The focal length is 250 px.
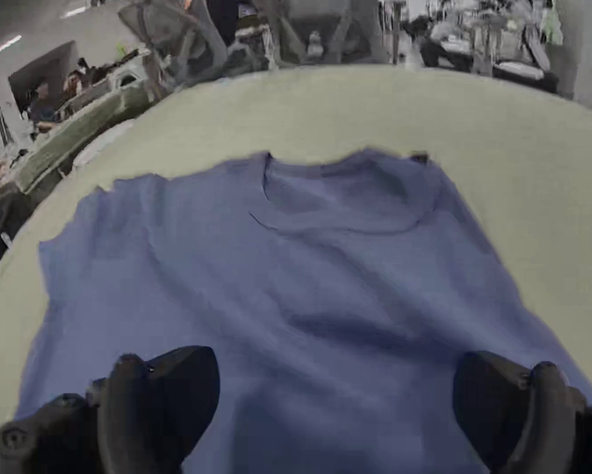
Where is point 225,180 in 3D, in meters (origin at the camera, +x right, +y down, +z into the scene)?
(-0.073, -0.057, 0.253)

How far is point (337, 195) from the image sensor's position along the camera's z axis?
0.652ft

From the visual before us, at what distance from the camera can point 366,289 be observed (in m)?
0.140

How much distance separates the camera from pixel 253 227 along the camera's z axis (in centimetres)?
19.6

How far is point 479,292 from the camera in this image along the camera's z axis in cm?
12.0

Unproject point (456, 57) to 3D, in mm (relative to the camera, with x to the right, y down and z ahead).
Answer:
(1868, -2245, 2174)

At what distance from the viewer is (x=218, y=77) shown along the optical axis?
1.059 meters

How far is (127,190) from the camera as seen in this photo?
29.4cm

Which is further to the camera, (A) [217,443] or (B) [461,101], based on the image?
(B) [461,101]

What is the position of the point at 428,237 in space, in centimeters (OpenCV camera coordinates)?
(8.9, 0.1, 15.6)

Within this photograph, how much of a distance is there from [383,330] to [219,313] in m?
0.096

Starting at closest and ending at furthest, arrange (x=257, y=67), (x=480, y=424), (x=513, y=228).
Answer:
(x=480, y=424) → (x=513, y=228) → (x=257, y=67)

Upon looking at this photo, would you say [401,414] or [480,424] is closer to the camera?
[480,424]

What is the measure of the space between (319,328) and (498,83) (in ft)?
2.361

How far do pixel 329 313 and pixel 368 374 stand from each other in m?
0.040

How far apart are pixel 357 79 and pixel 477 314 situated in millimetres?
519

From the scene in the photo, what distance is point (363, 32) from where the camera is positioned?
70.6 centimetres

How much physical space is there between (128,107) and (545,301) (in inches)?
78.44

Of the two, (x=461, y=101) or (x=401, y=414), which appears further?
(x=461, y=101)

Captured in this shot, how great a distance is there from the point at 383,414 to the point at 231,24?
151.3 cm

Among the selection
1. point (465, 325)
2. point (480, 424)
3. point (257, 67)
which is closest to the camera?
point (480, 424)

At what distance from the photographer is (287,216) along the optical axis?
19.7cm

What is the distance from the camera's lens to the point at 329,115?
1.078ft
